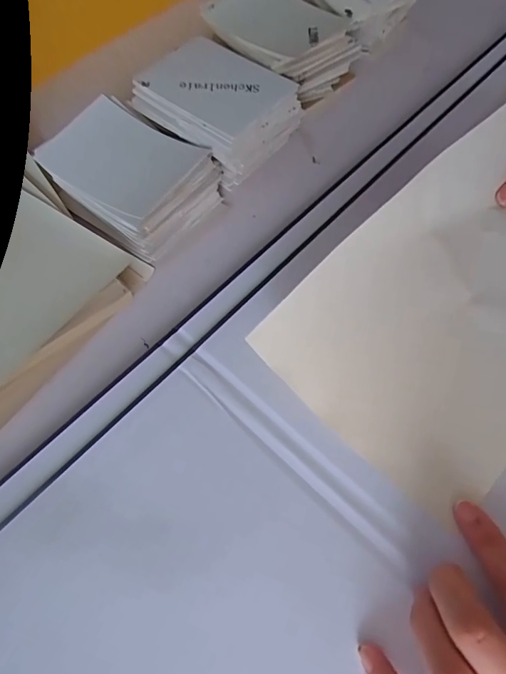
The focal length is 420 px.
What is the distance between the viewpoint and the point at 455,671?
0.167m

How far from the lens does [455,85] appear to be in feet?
1.267

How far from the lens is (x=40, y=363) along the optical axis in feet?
0.926

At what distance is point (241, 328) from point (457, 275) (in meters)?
0.143

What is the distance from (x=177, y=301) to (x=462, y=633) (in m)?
0.252

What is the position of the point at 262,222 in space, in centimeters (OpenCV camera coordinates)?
(0.8, -9.5, 34.9)

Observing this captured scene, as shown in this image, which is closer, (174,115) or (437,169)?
(437,169)

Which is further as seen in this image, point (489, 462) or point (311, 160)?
point (311, 160)

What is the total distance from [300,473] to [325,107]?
0.329 metres

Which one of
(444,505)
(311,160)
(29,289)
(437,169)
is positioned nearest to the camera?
(444,505)

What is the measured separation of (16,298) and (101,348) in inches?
3.65

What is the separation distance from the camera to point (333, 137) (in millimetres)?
381

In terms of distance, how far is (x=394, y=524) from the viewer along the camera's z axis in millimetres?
227

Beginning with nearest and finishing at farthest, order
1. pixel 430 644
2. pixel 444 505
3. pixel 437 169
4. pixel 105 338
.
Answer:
pixel 430 644 → pixel 444 505 → pixel 437 169 → pixel 105 338

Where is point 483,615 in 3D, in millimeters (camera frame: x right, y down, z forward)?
(95, 114, 173)

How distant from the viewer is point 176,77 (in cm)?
33.9

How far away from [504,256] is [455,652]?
0.222 m

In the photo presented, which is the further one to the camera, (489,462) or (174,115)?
(174,115)

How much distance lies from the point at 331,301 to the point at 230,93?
203mm

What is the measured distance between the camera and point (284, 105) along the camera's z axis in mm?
332

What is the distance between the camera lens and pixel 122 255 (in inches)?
12.40

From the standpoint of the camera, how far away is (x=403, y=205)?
25.7 cm

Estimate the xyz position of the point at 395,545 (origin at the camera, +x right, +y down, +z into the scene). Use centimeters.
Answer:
(7.6, 11.1, 22.3)
